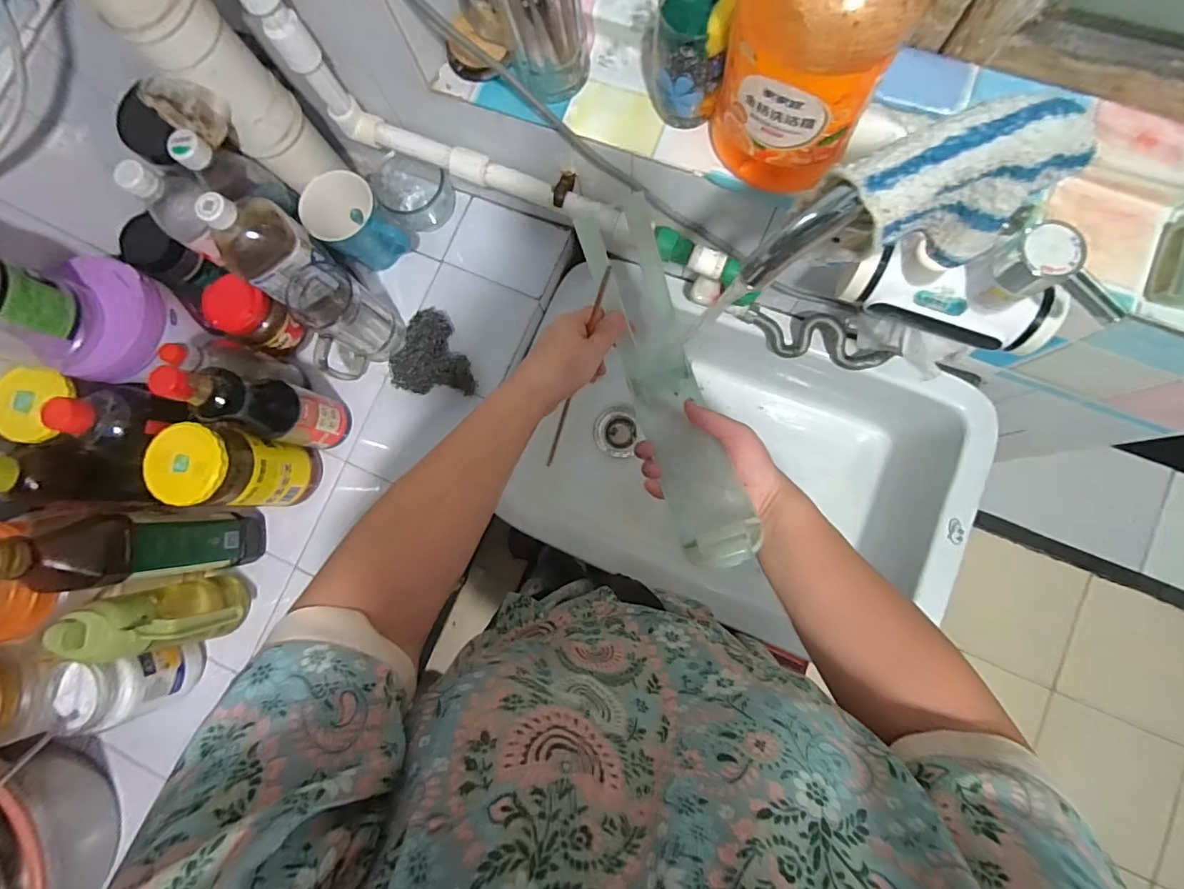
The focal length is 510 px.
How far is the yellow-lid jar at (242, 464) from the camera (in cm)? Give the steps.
Edges: (142, 464), (321, 464)
Real span ≈ 20.7 cm
Span in the image = 321 - 142 = 179 px
Distance from the camera = focal length × real span / span in the image = 510 × 20.7 / 179 = 59.0 cm
